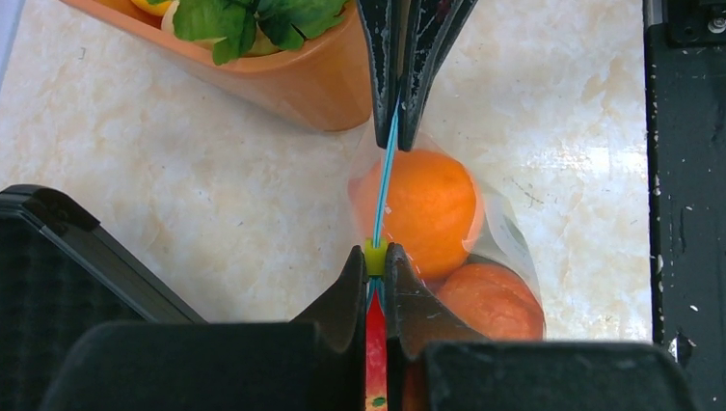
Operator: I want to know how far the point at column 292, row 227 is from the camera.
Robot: approx. 39.7 cm
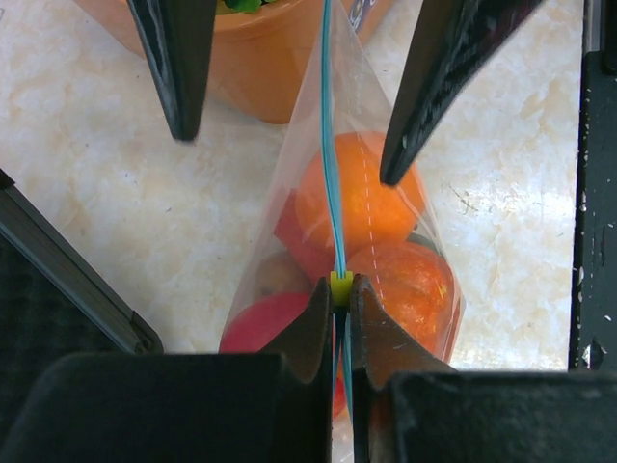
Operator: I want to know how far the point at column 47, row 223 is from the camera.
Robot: approx. 28.4 cm
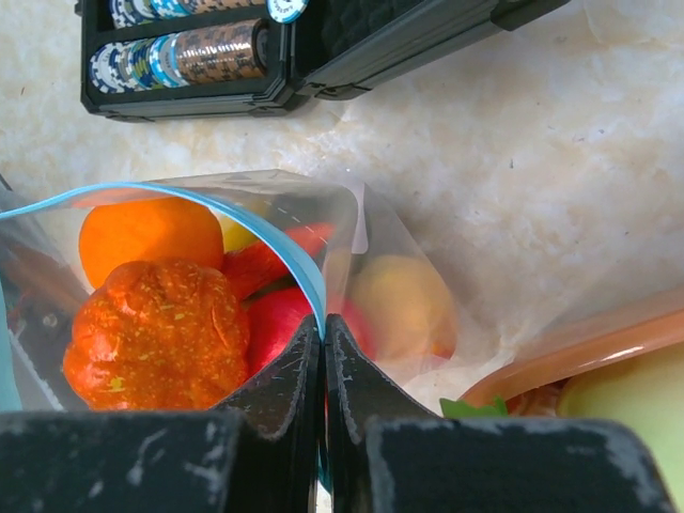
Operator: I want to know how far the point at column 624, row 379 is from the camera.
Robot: approx. 16.4 cm
